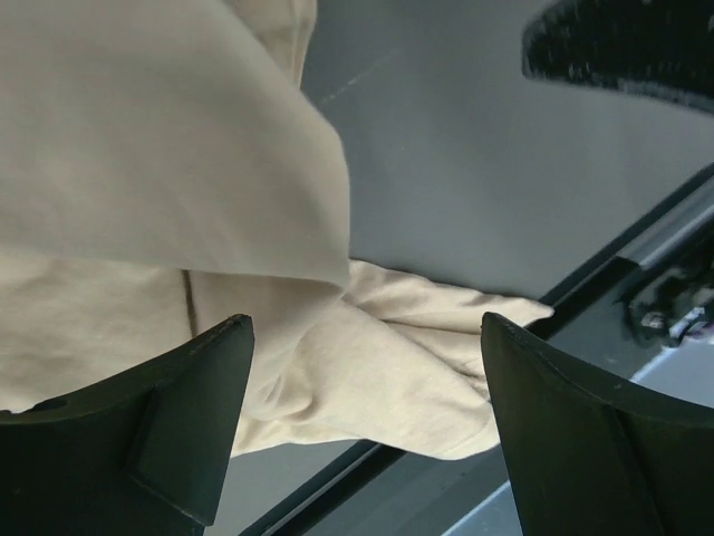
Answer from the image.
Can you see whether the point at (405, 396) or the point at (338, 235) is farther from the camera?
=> The point at (405, 396).
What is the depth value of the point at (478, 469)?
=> 0.339 meters.
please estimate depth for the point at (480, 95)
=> 0.197 meters.
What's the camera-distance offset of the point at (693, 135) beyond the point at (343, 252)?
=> 0.121 meters.
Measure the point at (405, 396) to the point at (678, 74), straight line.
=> 0.203 meters.
